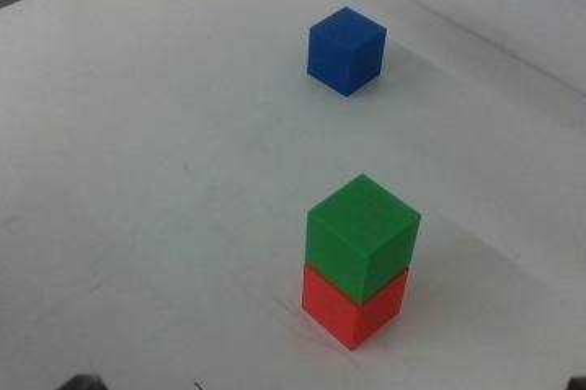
(1) If the gripper picked up the blue cube at (346, 51), would it bring it closer to the camera or farther from the camera to place it at the green cube at (359, 235)?
Solution: closer
(2) Where is the blue cube at (346, 51) vertically in the frame compared to the green cube at (359, 235), up or down?
Solution: up
(3) Check this for me: is the blue cube at (346, 51) wider than 100 mm? Write 1 for yes and 0 for no.
Solution: 0
(4) In camera-relative terms, what left/right, up/down and forward/back movement carries the red cube at (351, 305) to the position of the green cube at (359, 235)? Give it in millimeters. Use signs: + is left and up and forward.
Solution: (-2, 45, -31)
